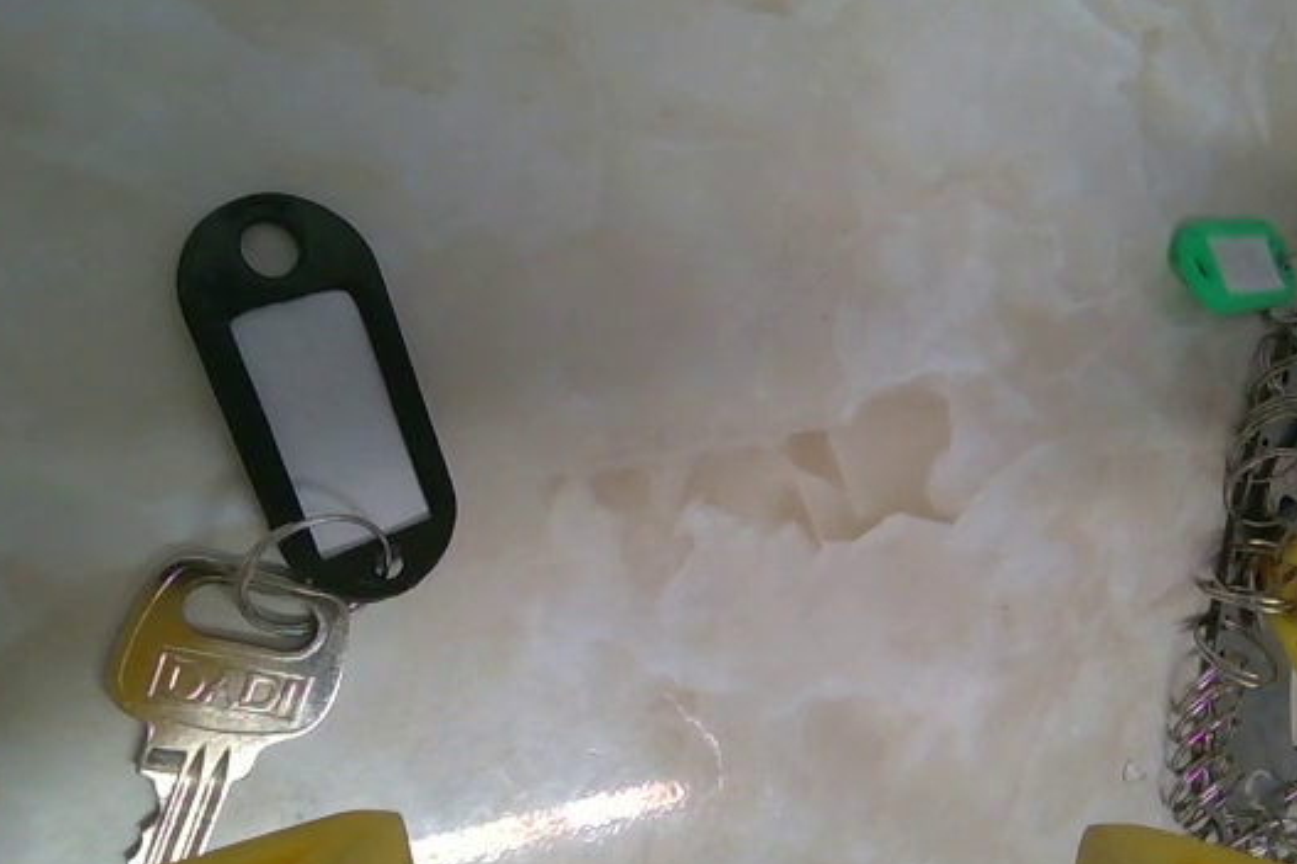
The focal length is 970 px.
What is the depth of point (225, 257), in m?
0.11
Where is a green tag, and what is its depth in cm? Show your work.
Position in the image: (1231, 259)
Edge pixels: (1233, 220), (1233, 313)
Span in pixels = 313 − 220 = 93 px
True span ≈ 2.3 cm
Depth = focal length × true span ÷ span in pixels = 970 × 2.3 ÷ 93 = 24.0 cm
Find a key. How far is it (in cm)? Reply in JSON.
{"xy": [215, 700], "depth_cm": 11.4}
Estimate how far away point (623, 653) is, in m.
0.15
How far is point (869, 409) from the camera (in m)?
0.17
